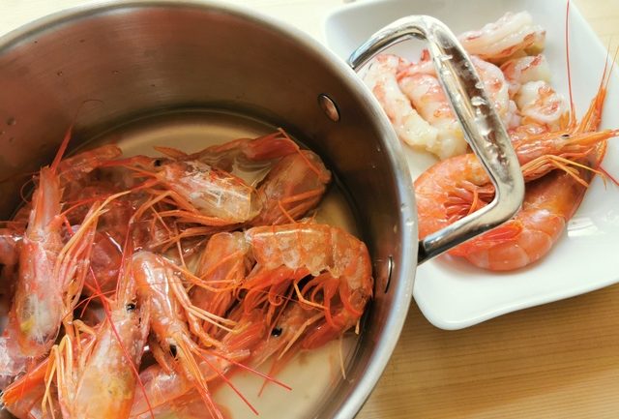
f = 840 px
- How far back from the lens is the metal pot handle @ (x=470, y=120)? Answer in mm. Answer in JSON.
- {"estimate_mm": 346}
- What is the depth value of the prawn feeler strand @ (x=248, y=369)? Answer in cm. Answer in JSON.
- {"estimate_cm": 40.3}
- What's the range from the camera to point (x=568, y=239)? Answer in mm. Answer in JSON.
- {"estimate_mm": 447}
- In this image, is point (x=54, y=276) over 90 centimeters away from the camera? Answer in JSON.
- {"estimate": false}
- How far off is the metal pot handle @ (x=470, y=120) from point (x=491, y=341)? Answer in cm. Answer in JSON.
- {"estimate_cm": 13.1}
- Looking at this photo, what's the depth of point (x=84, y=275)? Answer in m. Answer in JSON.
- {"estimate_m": 0.414}
